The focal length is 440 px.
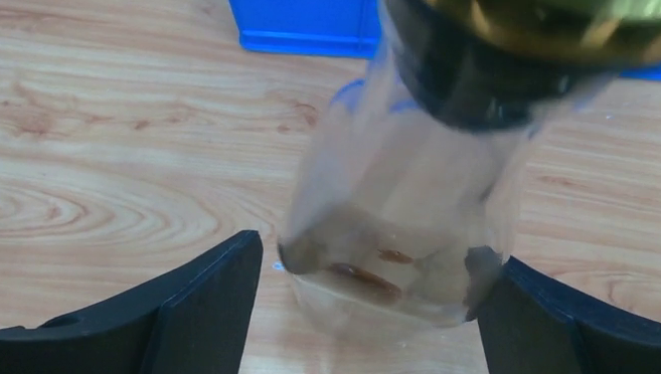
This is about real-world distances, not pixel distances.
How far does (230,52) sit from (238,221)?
0.125 m

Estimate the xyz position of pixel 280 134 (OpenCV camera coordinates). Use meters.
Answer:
(-0.034, -0.036, 0.306)

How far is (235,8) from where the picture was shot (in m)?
0.279

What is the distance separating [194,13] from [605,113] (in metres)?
0.317

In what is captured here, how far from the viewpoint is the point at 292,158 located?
0.301 meters

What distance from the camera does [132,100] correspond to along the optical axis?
312mm

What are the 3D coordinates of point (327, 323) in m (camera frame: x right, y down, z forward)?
(-0.002, 0.085, 0.271)

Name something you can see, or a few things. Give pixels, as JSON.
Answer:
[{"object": "clear gold-spouted cruet", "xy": [404, 219]}]

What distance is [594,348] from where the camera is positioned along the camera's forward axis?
0.065 meters

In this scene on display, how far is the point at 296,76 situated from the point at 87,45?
150 mm

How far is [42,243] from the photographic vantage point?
0.285 metres

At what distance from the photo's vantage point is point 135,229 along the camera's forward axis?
0.287 metres

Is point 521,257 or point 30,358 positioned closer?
point 30,358

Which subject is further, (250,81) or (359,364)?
(250,81)

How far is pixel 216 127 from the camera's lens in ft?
1.007

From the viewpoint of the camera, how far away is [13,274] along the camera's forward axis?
279 millimetres

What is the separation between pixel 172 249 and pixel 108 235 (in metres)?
0.042

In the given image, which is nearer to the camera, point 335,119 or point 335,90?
point 335,119
